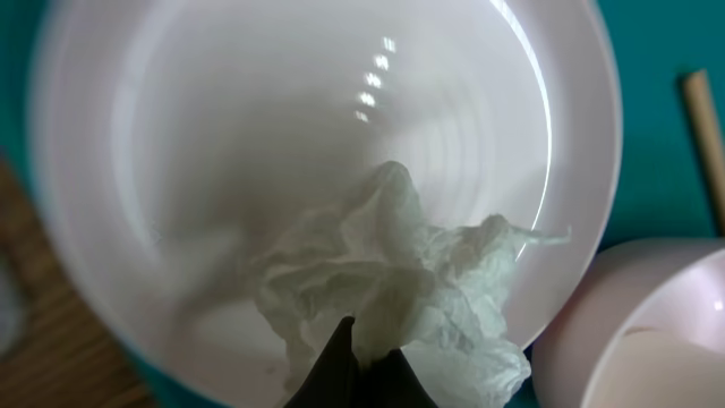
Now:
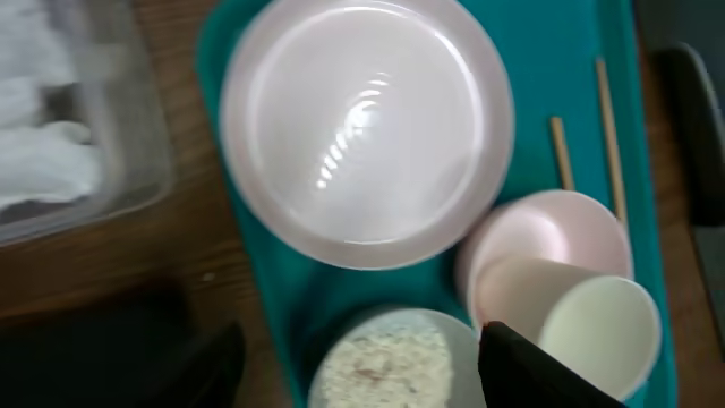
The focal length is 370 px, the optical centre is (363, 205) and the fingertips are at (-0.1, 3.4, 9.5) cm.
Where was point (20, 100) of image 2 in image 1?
out of view
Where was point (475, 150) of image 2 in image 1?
[553, 161]
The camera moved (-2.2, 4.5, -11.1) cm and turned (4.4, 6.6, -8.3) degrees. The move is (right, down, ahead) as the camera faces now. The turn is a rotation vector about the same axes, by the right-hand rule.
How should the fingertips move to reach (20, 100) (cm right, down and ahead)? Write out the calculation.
Same point in image 1: out of view, so can't triangulate
Estimated depth ≈ 18.9 cm
Right of the camera ≈ -17.8 cm
Down from the camera ≈ -5.4 cm
From the fingertips = (right, down, depth) - fingertips = (-17.8, -5.4, 18.9) - (-0.1, 3.4, 9.5) = (-17.7, -8.8, 9.4) cm
Between the fingers? no
